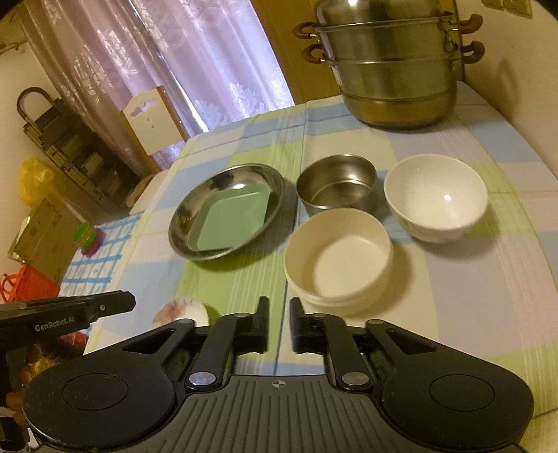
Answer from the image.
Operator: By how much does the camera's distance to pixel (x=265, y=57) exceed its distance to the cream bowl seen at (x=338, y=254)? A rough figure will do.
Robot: My estimate is 938 millimetres.
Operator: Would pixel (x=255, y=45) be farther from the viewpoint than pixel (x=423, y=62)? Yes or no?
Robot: Yes
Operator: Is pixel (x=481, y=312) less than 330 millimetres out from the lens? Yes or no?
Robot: Yes
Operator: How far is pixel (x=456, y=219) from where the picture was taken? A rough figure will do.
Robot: Somewhere near 260 millimetres.
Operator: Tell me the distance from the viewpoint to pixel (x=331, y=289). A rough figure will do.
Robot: Roughly 299 millimetres.
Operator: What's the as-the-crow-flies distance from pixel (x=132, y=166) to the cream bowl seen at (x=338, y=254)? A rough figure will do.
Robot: Approximately 2350 millimetres.
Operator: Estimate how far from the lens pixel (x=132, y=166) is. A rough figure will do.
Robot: Pixel (x=132, y=166) sits about 2066 millimetres away.
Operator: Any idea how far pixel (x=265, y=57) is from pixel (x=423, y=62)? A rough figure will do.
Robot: They're about 1285 millimetres apart.
